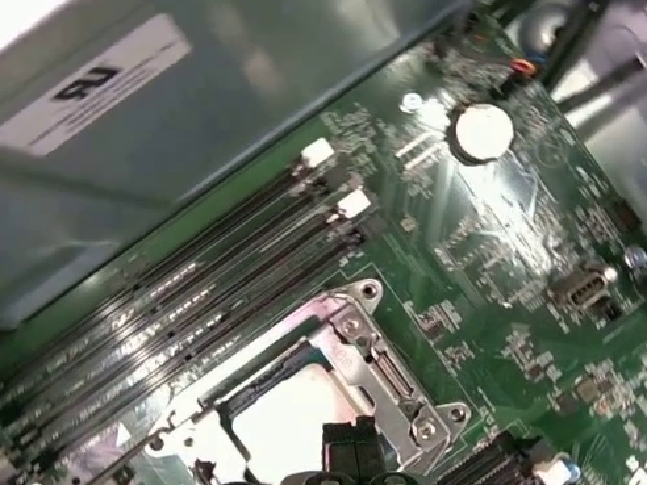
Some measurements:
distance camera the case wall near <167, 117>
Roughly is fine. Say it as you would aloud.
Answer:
one hundred five millimetres
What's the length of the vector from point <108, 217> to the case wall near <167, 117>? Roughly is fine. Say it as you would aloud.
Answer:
fifty-one millimetres
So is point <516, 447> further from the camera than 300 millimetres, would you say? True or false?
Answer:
false
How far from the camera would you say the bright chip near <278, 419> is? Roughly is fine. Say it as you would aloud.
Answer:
one hundred eighty millimetres
